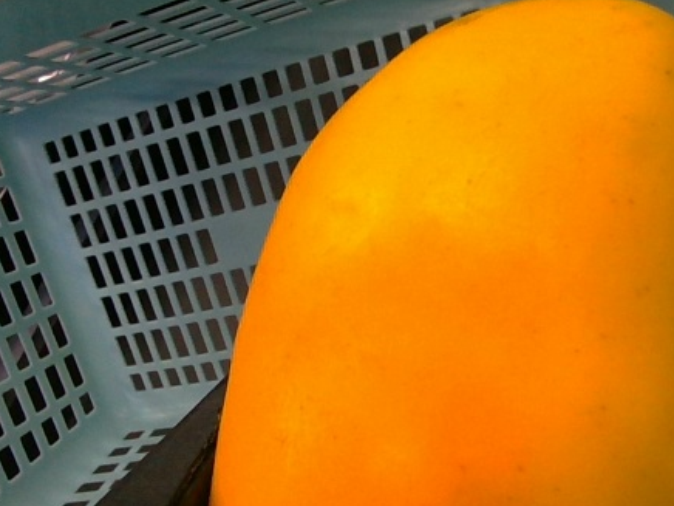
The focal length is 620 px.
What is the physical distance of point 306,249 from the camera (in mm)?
70

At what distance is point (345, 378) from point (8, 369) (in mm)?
328

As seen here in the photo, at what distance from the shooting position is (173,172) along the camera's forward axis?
1.166ft

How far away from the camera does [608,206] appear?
0.206 ft

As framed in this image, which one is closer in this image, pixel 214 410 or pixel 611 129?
pixel 611 129

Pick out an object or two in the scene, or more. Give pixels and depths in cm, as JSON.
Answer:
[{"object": "basket wall", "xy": [101, 214], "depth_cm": 37.2}, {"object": "mango", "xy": [486, 338], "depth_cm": 6.2}]

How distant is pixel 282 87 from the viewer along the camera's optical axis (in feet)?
1.07

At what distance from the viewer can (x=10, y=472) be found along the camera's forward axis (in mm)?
329

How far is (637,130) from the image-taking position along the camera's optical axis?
2.53 inches

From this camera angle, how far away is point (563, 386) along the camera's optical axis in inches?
2.38

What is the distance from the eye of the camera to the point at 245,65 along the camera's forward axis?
320mm

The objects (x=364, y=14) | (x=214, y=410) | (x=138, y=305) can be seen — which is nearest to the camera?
(x=214, y=410)

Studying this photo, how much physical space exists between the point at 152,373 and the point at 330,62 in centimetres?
22.4

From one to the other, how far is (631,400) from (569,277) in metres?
0.01

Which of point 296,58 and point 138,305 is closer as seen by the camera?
point 296,58

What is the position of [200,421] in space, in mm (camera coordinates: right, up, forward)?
(-18, -23, 83)

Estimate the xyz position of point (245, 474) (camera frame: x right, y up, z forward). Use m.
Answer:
(-0.010, -0.025, 0.069)

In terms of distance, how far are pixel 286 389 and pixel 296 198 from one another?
0.02 metres
